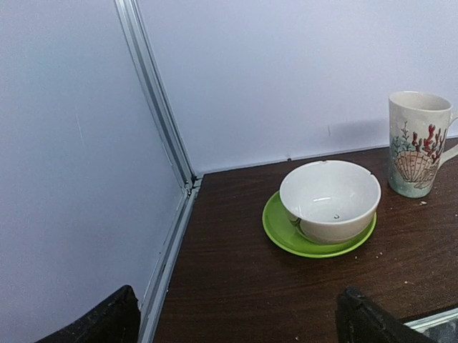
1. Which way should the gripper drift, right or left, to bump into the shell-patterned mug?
right
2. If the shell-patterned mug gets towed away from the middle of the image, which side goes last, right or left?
left
